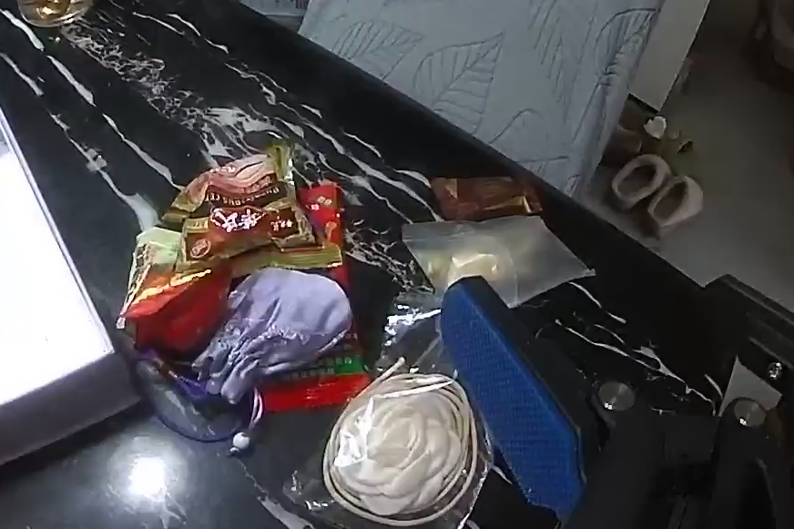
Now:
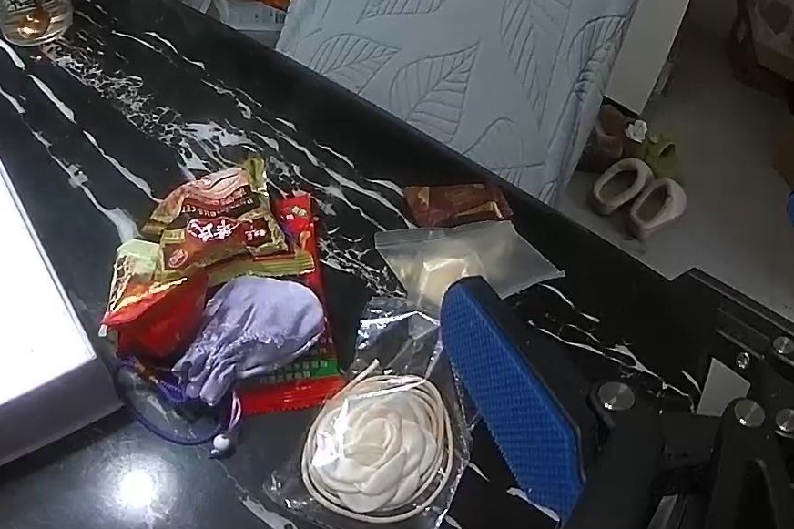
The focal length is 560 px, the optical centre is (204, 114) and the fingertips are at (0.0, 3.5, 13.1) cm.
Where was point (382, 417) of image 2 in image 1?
[407, 418]
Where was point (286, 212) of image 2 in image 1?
[312, 202]
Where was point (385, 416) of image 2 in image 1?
[410, 416]
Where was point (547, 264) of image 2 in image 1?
[577, 262]
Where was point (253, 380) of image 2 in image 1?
[276, 377]
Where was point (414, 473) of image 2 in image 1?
[437, 475]
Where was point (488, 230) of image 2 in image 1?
[516, 226]
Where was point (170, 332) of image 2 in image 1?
[191, 326]
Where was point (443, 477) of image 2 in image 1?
[466, 480]
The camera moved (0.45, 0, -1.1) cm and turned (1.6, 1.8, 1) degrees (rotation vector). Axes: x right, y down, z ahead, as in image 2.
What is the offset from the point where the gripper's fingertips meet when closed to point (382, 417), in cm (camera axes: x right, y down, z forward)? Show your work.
Same point in image 1: (407, 418)
Lens distortion: too large to triangulate
Depth by eye ≈ 22.4 cm
Right of the camera ≈ 8.3 cm
Down from the camera ≈ 14.2 cm
From the fingertips = (right, down, depth) - fingertips = (8.3, 14.2, 22.4) - (0.0, 3.5, 13.1) = (8.3, 10.7, 9.3) cm
Would closing now pinch that exact spot? no
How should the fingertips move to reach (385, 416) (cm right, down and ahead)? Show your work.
Same point in image 1: (410, 416)
Lens distortion: too large to triangulate
Depth by eye ≈ 22.5 cm
Right of the camera ≈ 8.5 cm
Down from the camera ≈ 14.2 cm
From the fingertips = (right, down, depth) - fingertips = (8.5, 14.2, 22.5) - (0.0, 3.5, 13.1) = (8.5, 10.7, 9.4) cm
Would closing now pinch that exact spot? no
